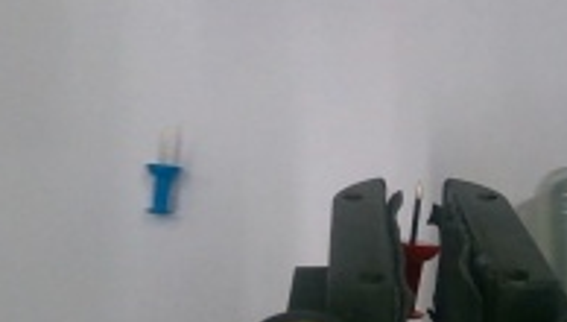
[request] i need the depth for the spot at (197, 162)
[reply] About 17.5 centimetres.
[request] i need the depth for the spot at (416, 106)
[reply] About 17.4 centimetres.
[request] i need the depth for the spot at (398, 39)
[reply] About 17.7 centimetres.
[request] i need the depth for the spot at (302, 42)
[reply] About 17.9 centimetres.
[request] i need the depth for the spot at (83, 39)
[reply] About 18.4 centimetres.
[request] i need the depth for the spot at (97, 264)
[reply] About 17.2 centimetres.
